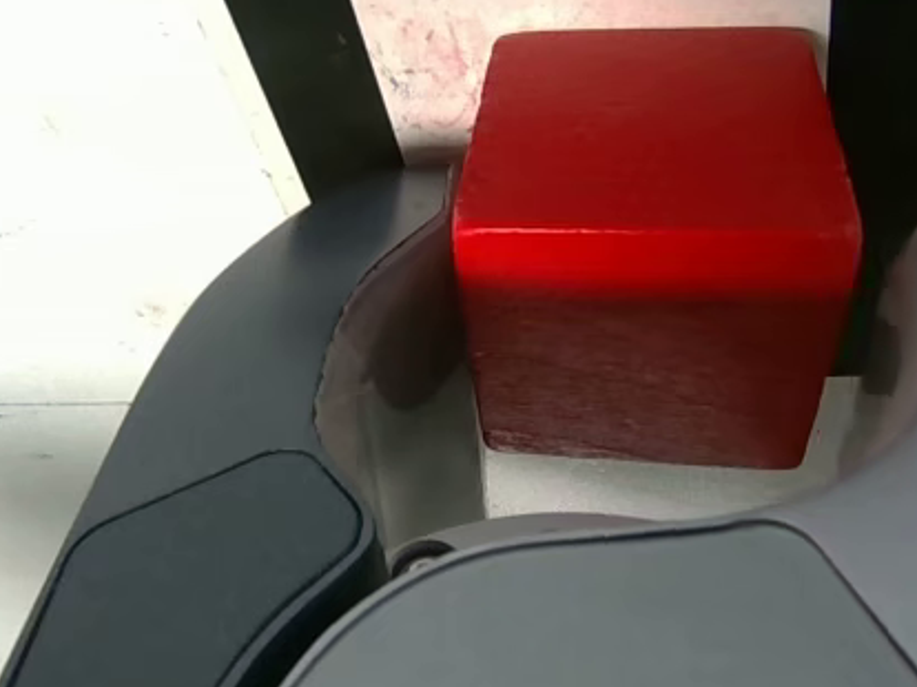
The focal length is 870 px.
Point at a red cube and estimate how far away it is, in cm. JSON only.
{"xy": [656, 229], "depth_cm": 8.5}
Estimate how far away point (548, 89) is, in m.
0.104
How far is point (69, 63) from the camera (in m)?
0.133
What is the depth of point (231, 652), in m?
0.061
